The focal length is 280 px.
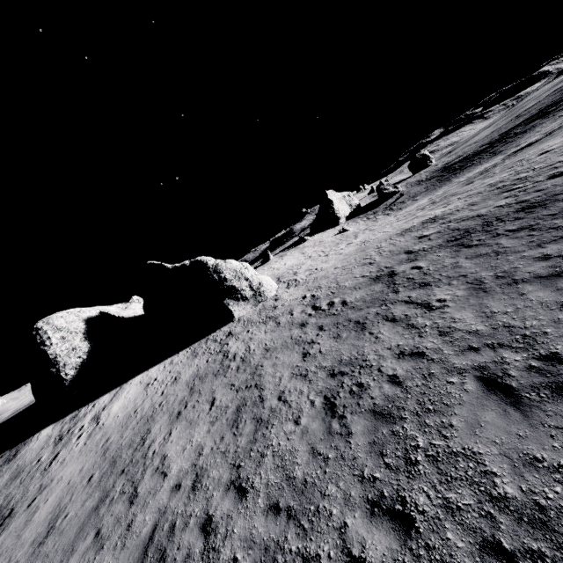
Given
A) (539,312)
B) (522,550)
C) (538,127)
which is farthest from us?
(538,127)

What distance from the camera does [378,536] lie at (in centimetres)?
459

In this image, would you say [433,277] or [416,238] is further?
[416,238]

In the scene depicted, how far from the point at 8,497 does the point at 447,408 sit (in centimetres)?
2054

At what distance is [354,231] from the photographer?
152 feet

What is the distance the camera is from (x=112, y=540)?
809 cm

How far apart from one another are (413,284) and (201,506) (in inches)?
412

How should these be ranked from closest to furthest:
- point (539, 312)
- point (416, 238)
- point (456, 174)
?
point (539, 312)
point (416, 238)
point (456, 174)

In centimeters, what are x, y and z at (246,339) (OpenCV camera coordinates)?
(-213, 353, 1723)

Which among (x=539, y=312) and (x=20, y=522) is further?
(x=20, y=522)

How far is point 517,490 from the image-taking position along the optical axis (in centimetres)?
408

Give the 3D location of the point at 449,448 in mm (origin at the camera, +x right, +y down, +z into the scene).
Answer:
(3063, 3047, 5145)

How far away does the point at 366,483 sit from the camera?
17.9ft

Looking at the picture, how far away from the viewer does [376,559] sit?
434 cm

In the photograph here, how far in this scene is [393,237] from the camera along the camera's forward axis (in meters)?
21.2

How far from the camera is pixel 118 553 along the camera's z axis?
24.8ft

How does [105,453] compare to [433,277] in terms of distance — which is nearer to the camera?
[433,277]

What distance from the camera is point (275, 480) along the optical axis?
6828 millimetres

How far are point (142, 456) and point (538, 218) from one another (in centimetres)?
1785

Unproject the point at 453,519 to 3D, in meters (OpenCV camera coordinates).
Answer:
(2.58, 3.56, 4.21)

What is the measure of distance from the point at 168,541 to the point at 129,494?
3.57 meters

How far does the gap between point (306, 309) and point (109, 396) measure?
15.3 meters

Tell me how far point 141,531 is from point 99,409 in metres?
13.4
